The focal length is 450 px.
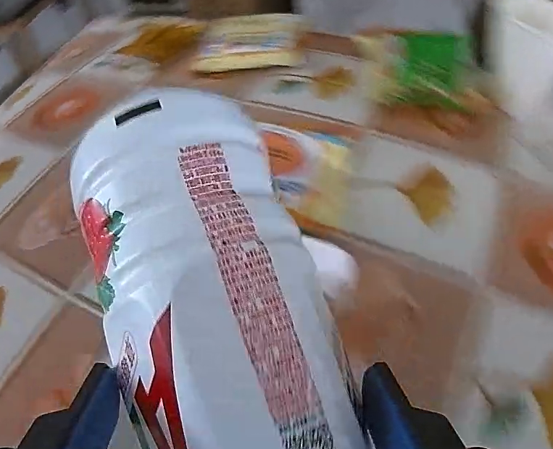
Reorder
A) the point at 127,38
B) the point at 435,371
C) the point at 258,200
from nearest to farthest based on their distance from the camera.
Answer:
the point at 258,200 < the point at 435,371 < the point at 127,38

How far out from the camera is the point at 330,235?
239mm

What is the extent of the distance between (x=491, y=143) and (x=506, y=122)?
3.7cm

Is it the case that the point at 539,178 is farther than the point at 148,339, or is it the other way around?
the point at 539,178

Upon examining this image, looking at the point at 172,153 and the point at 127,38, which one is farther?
the point at 127,38

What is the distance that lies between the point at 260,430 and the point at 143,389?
0.030 meters

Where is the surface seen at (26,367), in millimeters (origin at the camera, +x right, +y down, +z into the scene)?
(-127, 71, 193)

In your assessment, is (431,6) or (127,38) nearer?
(127,38)

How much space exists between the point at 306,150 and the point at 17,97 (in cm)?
31.2

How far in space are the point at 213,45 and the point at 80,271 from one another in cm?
23.9

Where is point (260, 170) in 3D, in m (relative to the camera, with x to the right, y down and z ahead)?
(-0.005, -0.016, 0.131)

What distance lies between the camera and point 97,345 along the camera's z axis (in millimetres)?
201

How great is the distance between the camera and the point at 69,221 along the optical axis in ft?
0.853

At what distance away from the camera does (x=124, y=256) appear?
110 millimetres

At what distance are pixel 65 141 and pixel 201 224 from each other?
0.263 metres

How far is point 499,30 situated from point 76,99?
0.359 meters

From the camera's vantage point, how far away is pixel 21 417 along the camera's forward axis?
175 mm

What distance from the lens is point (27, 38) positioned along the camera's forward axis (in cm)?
87.2

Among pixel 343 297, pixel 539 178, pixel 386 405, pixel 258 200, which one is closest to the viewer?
pixel 386 405

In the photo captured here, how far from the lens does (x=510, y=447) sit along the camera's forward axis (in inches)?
6.14

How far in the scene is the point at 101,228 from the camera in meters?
0.117

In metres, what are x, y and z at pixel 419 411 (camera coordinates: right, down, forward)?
(0.032, 0.041, 0.089)

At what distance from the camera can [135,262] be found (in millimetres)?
108
